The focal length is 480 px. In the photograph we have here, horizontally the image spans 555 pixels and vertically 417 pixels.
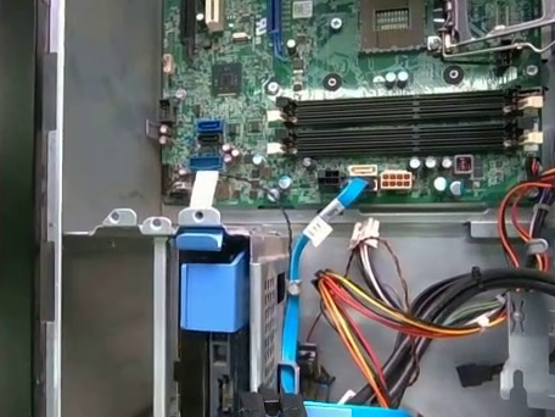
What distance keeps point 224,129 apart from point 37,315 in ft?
0.626

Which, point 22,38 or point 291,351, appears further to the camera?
point 291,351

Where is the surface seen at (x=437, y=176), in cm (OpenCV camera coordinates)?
(10.1, -2.0, 31.2)

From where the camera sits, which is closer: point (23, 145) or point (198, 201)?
point (23, 145)

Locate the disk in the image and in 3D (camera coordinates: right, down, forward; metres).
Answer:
[219, 373], at (-0.023, 0.066, 0.189)

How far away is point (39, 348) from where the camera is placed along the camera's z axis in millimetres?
184

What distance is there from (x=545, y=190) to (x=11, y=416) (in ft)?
0.977

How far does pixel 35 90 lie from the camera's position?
188mm

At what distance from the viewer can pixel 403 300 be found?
1.054 ft

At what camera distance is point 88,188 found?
256mm

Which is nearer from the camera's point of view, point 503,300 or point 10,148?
point 10,148

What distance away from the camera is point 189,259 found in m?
0.192

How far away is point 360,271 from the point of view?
12.17 inches

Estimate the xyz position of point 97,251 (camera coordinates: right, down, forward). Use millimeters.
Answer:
(-99, 24, 259)

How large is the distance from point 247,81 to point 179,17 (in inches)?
2.77

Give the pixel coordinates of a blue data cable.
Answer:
(291,320)

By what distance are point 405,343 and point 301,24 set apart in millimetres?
216

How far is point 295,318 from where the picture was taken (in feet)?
0.862

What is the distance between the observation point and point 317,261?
0.331 metres
